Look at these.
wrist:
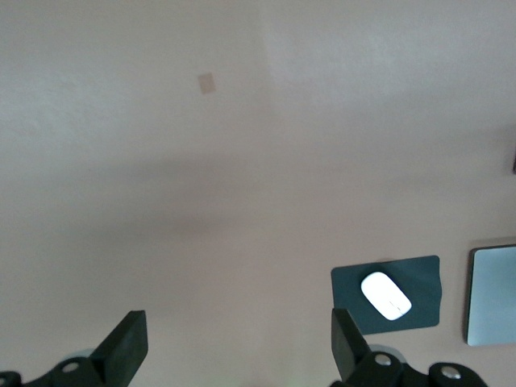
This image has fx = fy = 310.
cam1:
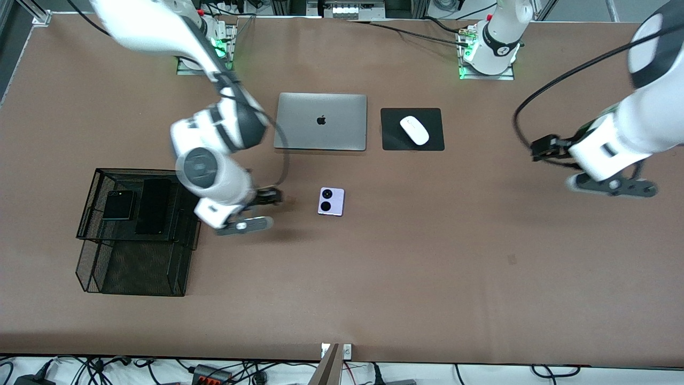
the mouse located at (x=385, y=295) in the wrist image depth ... 576 mm
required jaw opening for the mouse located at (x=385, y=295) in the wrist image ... 59 mm
